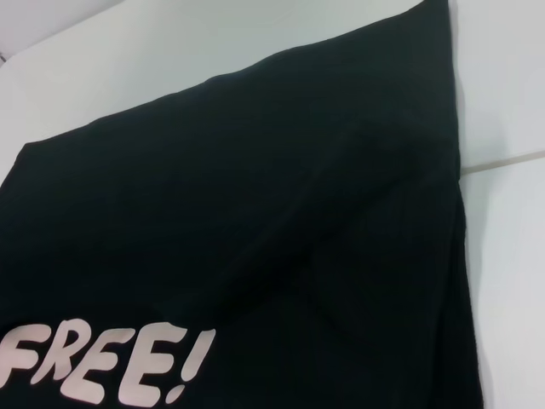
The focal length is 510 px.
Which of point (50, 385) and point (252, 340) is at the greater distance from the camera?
point (50, 385)
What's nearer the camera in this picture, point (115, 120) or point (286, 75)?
point (286, 75)
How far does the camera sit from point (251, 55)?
55.7 cm
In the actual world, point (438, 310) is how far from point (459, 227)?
5.5 cm
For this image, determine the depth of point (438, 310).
26.0 cm
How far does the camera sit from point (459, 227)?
29.0 cm
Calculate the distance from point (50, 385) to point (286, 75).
31.7 cm
